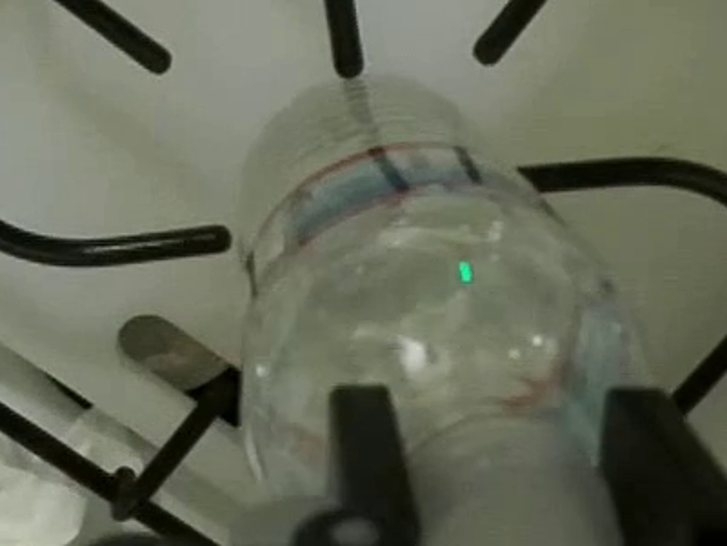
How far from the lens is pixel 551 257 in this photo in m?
0.19

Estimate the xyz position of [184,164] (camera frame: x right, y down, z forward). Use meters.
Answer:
(-0.050, -0.030, 0.370)

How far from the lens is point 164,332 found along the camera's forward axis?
38.5 cm

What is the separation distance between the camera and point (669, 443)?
0.15 metres

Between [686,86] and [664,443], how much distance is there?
0.24m

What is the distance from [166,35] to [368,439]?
9.08 inches

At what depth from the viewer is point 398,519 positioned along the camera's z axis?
0.13 metres

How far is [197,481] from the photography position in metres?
0.40

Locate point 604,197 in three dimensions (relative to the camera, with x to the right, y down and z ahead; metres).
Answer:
(0.066, -0.021, 0.382)

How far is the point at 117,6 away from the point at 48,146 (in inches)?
1.69

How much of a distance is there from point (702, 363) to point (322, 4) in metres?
0.15

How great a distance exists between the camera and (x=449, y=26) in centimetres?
36.4

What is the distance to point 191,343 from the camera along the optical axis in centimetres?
38.6

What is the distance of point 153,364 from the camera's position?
387 mm

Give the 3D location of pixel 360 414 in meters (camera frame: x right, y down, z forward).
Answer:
(-0.001, 0.017, 0.156)

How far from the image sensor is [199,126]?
36.7 centimetres
